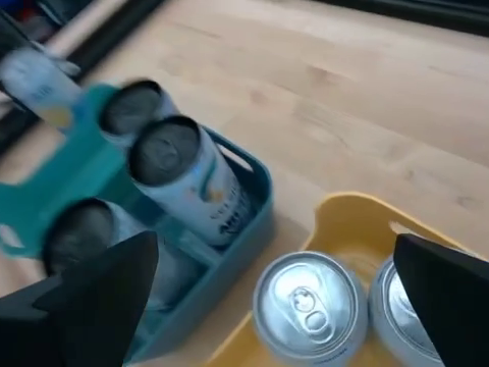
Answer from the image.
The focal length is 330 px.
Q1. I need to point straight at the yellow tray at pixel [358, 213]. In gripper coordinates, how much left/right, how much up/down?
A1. right: 7.5 cm / down: 5.3 cm

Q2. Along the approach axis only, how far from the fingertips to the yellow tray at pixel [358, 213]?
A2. 13.4 cm

